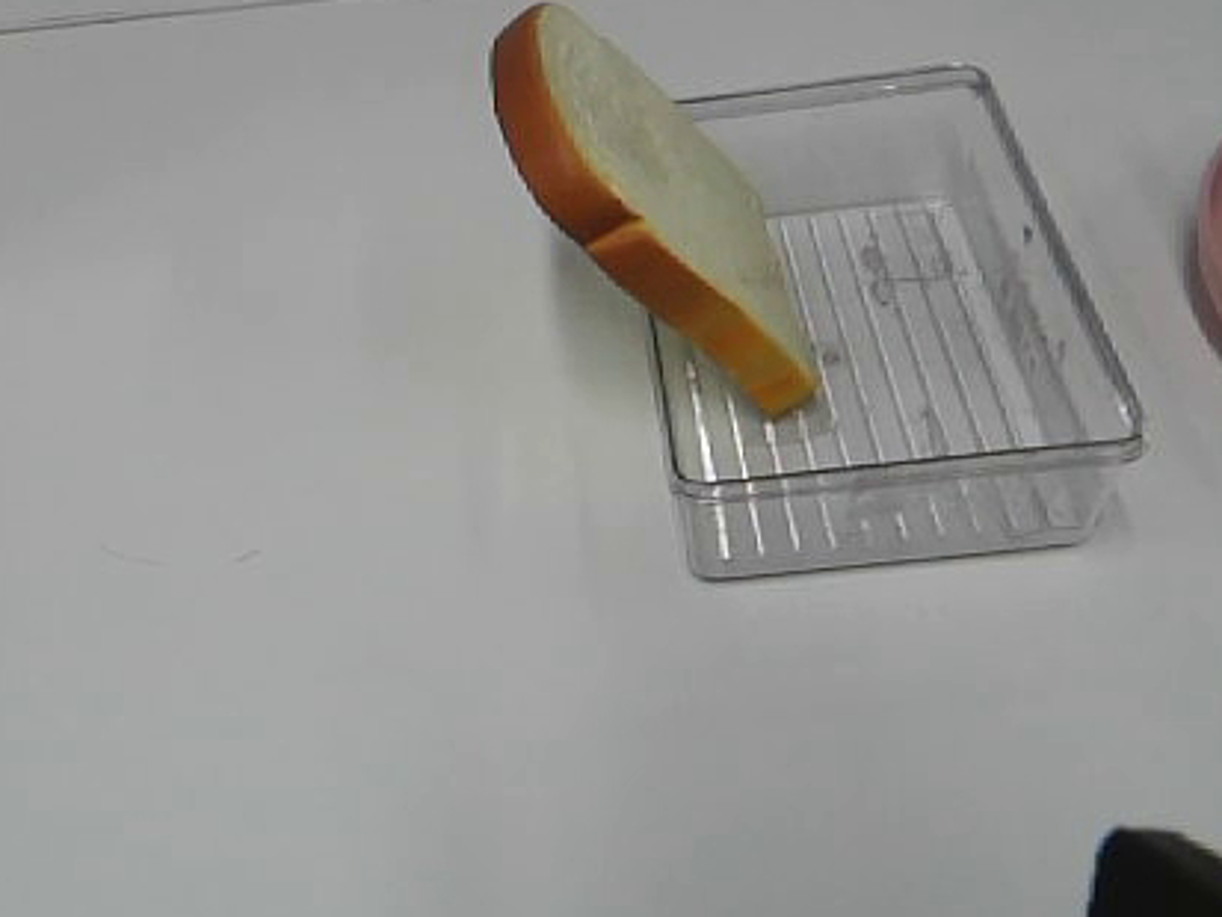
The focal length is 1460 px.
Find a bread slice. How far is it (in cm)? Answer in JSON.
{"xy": [616, 164], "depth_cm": 43.3}
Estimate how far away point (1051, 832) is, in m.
0.384
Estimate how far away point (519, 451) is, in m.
0.491
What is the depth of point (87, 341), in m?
0.548
